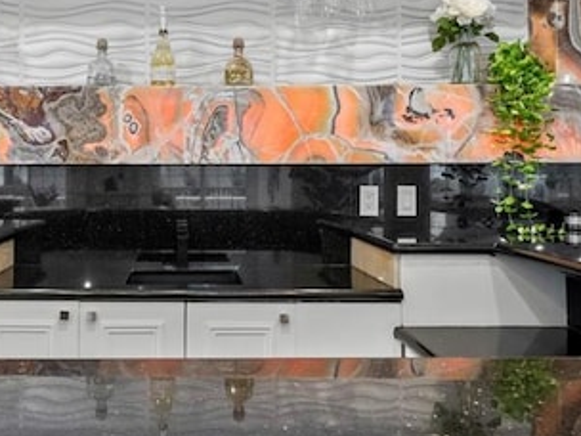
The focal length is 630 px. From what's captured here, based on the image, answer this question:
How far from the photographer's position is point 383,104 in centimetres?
270

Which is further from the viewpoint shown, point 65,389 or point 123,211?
point 123,211

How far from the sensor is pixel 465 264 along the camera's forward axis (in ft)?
7.82

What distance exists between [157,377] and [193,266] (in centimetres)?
206

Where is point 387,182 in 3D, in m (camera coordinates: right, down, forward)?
(0.43, -0.17, 3.00)

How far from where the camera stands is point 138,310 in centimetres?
218

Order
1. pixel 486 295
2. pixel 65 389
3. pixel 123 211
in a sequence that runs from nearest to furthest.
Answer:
pixel 65 389 < pixel 486 295 < pixel 123 211

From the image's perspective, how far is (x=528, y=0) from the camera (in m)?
3.07

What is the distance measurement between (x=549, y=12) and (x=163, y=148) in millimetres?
1783

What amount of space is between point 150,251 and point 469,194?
1472 mm

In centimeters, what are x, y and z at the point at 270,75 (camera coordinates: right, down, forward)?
(-10, -67, 295)

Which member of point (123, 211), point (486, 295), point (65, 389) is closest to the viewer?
point (65, 389)

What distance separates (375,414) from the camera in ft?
2.12

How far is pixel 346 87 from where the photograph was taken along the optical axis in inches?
105

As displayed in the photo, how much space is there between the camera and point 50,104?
2.49 metres

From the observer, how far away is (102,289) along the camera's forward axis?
218 cm

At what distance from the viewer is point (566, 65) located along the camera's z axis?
9.25 ft

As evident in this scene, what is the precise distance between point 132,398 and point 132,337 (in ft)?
5.24

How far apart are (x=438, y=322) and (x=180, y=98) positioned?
50.8 inches

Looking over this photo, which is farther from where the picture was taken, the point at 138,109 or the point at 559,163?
the point at 559,163

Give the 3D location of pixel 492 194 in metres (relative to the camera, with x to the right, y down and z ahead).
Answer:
(0.89, -0.12, 3.05)

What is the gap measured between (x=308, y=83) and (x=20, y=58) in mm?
1363

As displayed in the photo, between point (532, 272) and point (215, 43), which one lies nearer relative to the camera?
point (532, 272)
